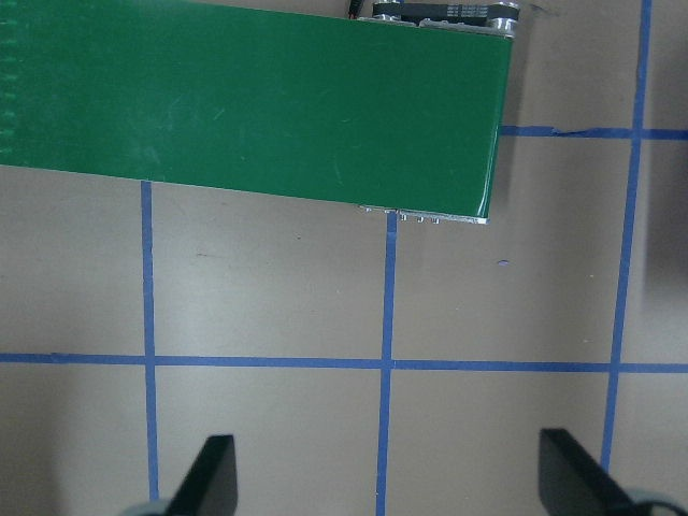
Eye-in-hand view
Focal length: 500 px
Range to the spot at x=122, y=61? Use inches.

Around 16.3in.

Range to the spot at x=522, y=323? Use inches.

Around 20.4in.

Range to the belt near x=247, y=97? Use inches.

Around 16.4in.

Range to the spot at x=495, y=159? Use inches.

Around 16.8in.

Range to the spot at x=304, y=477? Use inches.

Around 21.2in.

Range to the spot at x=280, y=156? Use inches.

Around 16.6in.

